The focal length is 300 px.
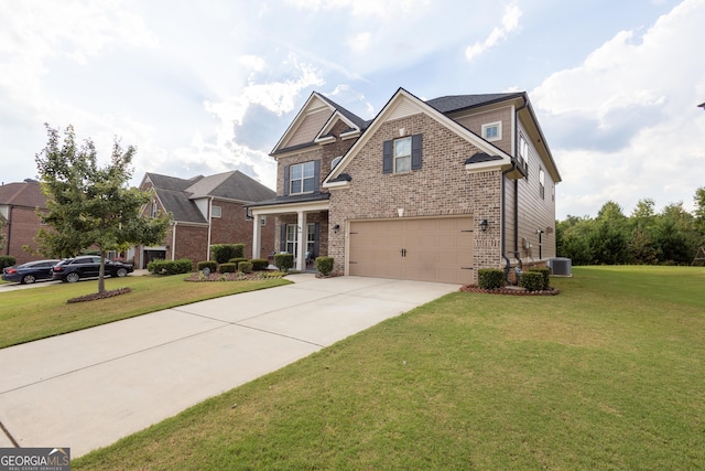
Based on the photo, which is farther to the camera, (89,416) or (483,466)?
(89,416)

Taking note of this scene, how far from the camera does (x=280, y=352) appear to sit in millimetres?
4438

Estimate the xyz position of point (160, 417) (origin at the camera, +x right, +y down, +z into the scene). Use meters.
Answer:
(-1.82, 1.72, 2.85)

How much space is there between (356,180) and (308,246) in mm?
5388

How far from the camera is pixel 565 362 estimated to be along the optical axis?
12.7ft

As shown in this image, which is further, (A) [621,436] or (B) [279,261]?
(B) [279,261]

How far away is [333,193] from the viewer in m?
13.7

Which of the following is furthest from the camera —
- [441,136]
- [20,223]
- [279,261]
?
[20,223]

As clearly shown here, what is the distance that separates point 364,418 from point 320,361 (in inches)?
56.4

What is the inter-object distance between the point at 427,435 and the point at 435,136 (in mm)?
10533

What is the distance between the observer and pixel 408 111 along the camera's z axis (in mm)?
11867

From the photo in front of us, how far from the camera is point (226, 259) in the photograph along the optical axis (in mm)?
16672

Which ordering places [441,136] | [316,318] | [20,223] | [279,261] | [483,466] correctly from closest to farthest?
[483,466] → [316,318] → [441,136] → [279,261] → [20,223]

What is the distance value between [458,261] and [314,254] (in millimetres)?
8152

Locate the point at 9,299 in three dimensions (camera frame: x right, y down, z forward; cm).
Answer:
(-1407, 262, 1232)

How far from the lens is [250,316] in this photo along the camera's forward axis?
648 centimetres

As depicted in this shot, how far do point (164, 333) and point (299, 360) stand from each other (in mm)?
3037

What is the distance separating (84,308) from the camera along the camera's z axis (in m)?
8.44

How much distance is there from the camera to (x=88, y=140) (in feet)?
34.8

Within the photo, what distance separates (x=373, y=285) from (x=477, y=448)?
811cm

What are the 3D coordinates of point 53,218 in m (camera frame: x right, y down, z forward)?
(-10.11, -0.56, 10.16)

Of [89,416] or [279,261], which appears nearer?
[89,416]

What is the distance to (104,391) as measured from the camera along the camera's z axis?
11.2 ft
